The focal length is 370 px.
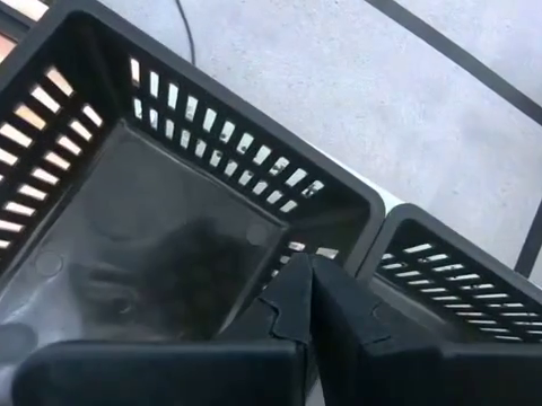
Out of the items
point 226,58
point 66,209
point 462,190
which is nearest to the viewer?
point 66,209

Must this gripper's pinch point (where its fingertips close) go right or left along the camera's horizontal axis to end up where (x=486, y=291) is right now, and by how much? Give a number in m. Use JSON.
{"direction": "right", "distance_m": 0.068}

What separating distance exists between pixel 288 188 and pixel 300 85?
3.715 ft

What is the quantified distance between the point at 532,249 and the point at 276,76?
1.096 m

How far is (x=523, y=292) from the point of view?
123mm

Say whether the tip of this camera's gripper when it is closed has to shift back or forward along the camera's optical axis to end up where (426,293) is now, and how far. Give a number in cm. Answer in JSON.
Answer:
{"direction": "forward", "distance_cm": 5.3}

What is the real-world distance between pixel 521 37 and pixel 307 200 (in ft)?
5.761

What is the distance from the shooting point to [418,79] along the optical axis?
1300 millimetres

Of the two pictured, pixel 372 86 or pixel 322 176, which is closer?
pixel 322 176

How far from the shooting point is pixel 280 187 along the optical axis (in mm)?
143

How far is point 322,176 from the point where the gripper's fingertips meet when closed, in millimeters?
30

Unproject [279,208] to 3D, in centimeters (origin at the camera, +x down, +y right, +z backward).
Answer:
(0.2, 0.4, -15.9)

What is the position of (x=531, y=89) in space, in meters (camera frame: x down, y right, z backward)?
(-0.446, 1.024, -1.405)

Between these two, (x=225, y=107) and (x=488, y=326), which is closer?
(x=225, y=107)

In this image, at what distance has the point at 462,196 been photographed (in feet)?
4.117

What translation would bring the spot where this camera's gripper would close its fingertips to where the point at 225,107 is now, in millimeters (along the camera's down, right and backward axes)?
(-48, -27, -4)

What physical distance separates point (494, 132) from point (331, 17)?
72.9 cm

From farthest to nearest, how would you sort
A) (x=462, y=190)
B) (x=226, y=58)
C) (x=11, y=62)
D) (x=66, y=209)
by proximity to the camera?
1. (x=462, y=190)
2. (x=226, y=58)
3. (x=66, y=209)
4. (x=11, y=62)

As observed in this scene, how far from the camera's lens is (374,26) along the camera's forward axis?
4.266 ft

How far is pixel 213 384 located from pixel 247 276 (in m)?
0.130

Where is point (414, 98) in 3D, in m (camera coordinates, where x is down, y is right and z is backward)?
(-0.370, 0.511, -1.283)

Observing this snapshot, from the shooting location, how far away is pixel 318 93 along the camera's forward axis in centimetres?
121.0

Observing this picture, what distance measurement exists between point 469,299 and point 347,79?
1.200m

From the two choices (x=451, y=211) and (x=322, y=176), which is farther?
(x=451, y=211)

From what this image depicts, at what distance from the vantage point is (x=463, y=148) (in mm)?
1290

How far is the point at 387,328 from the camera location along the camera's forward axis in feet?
0.205

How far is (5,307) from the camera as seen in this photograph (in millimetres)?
147
